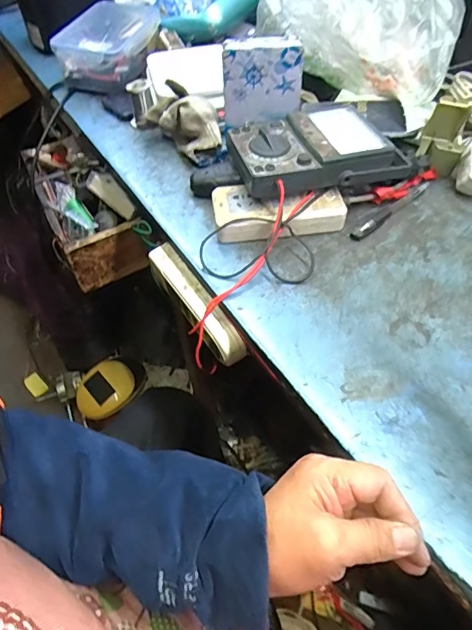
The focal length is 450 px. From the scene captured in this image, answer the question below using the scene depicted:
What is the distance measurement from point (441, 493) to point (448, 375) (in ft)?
0.342

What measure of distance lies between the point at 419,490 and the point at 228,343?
0.220 meters

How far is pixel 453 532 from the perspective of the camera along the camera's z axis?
348 millimetres

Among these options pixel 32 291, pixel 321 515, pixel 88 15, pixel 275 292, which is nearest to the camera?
pixel 321 515

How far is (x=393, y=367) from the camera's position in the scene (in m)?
0.427

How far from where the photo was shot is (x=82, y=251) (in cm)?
66.6

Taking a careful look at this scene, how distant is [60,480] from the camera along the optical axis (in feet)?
1.096

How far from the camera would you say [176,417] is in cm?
74.5

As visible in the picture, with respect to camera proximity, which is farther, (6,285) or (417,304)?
(6,285)

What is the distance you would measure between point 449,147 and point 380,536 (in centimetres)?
43.2

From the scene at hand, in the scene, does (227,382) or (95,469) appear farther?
(227,382)

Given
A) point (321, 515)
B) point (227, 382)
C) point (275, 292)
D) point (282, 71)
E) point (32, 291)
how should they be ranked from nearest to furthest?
point (321, 515), point (275, 292), point (282, 71), point (227, 382), point (32, 291)

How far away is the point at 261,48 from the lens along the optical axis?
1.687 ft

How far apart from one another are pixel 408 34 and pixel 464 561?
1.810 ft

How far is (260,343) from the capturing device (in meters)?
0.444

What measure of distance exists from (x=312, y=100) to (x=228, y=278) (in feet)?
1.176

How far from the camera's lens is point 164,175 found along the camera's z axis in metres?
0.616

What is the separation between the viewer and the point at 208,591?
0.311 m

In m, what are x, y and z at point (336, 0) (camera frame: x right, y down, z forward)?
(0.126, -0.395, 0.547)

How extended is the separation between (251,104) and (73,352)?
101.1 centimetres

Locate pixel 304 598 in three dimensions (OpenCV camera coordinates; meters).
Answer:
(0.141, 0.594, 1.022)

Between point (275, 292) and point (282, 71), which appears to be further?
point (282, 71)

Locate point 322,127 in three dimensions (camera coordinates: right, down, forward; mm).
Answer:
(107, -233, 552)
